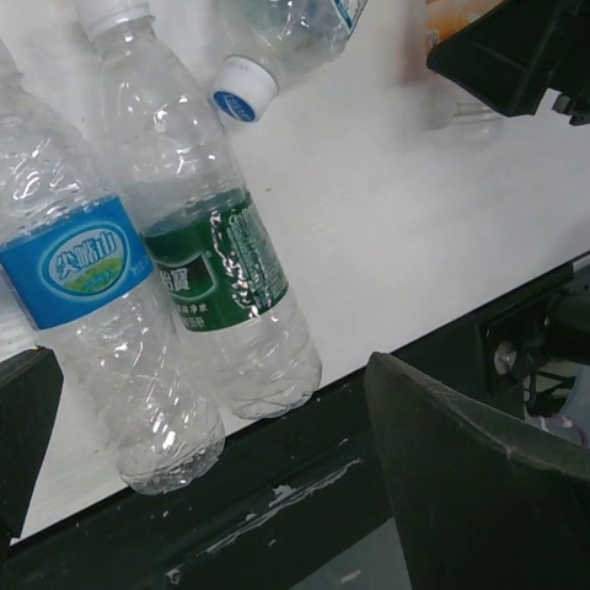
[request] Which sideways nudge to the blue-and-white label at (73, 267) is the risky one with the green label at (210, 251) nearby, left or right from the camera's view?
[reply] right
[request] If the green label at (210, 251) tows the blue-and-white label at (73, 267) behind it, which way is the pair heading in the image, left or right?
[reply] right
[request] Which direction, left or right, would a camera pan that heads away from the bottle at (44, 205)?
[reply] right
